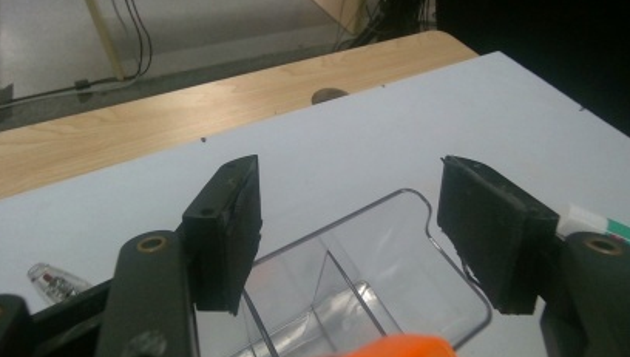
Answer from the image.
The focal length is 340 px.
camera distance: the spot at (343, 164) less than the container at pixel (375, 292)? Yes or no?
No.

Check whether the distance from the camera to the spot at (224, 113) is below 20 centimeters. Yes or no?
No.

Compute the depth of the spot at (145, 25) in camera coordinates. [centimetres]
168.3 centimeters.

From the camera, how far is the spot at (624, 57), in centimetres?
62.1 centimeters.

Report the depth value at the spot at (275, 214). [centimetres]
25.5 centimeters.

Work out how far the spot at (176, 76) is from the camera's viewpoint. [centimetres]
144.4 centimeters.

